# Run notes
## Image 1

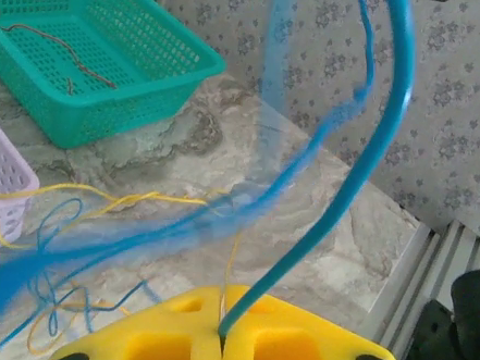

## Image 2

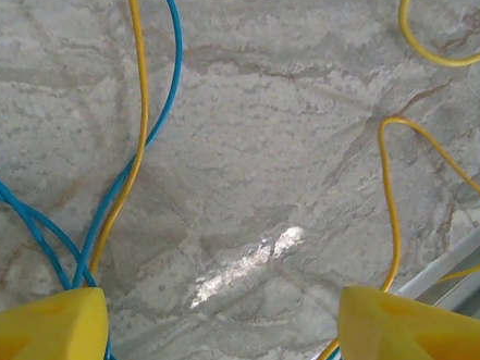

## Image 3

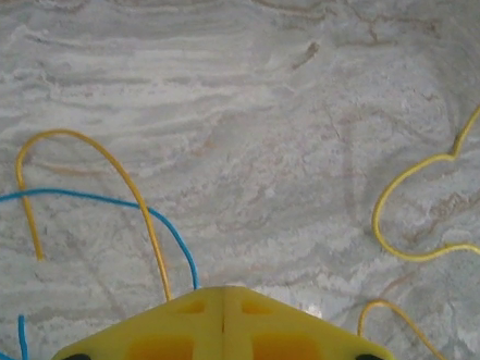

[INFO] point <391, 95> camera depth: 252 mm
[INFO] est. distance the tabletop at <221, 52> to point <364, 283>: 138 mm
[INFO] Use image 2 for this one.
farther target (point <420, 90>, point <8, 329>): point <420, 90>
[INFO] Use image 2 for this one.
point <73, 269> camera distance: 119 mm
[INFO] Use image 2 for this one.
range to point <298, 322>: 153 mm
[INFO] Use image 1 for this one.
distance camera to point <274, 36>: 783 mm
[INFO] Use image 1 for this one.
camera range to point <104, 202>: 467 mm
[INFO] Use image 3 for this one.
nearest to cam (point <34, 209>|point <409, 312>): point <34, 209>
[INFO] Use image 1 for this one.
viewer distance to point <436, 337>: 459 mm
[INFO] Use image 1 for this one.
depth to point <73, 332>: 359 mm
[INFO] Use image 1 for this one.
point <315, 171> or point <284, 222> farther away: point <315, 171>
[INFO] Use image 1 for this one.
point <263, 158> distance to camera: 639 mm
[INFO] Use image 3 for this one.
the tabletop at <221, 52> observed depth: 208 mm
